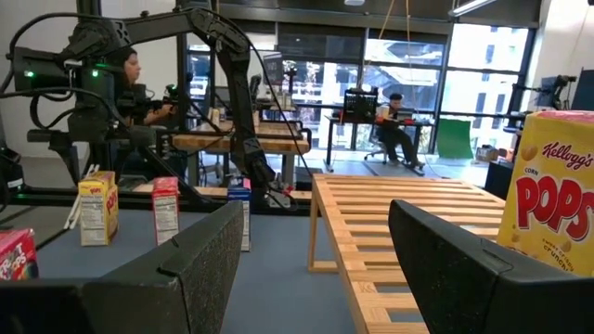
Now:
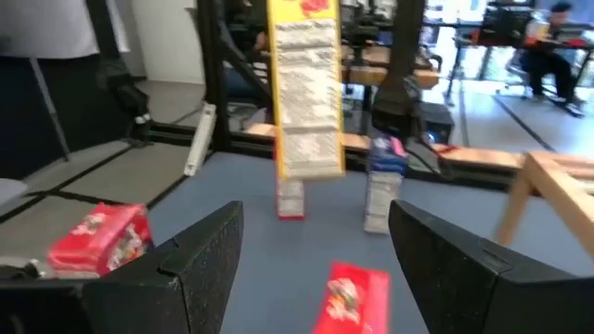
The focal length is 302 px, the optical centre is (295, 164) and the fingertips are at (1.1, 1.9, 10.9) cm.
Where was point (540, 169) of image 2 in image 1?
[317, 189]
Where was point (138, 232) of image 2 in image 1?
[25, 251]
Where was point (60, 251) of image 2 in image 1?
out of view
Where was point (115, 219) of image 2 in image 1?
[7, 238]
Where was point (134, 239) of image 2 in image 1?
[20, 256]
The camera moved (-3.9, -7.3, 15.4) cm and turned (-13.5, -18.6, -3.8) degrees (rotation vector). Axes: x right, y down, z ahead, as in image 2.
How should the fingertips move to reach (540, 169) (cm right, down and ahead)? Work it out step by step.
Match in image 1: (317, 189)
Lens distortion: small
With the camera's turn undone = (317, 189) rotated by (13.5, 18.6, 3.8) degrees = (423, 121)
Parallax in x = 423 - 540 = -117 px
Pixels from centre = 423 - 295 = 128 px
Depth = (focal length * move right - pixels from centre * move ahead) / parallax = (302 * (-3.9) - 128 * 15.4) / (-117) = (-1177.8 - 1971.2) / (-117) = -3149 / (-117) = 26.9 cm
Right of the camera: about 22.2 cm
Down from the camera: about 0.4 cm
Offset = (right, down, depth) - fingertips = (22.2, 0.4, 26.9) - (1.1, 1.9, 10.9) = (21.1, -1.5, 16.0) cm
Is that point where the fingertips would close? no
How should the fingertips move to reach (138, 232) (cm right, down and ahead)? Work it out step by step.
Match in image 1: (25, 251)
Lens distortion: small
With the camera's turn undone = (25, 251) rotated by (13.5, 18.6, 3.8) degrees = (169, 157)
Parallax in y = 157 - 232 = -75 px
Pixels from centre = 157 - 164 = -7 px
Depth = (focal length * move down - pixels from centre * move ahead) / parallax = (302 * (-7.3) - (-7) * 15.4) / (-75) = (-2204.6 - (-107.8)) / (-75) = -2096.8 / (-75) = 28.0 cm
Right of the camera = (x - centre x) * depth / focal length = (138 - 295) * 28.0 / 302 = -14.6 cm
Down from the camera = (y - centre y) * depth / focal length = (232 - 164) * 28.0 / 302 = 6.3 cm
Offset = (right, down, depth) - fingertips = (-14.6, 6.3, 28.0) - (1.1, 1.9, 10.9) = (-15.7, 4.4, 17.1) cm
Is that point where the fingertips would close? no
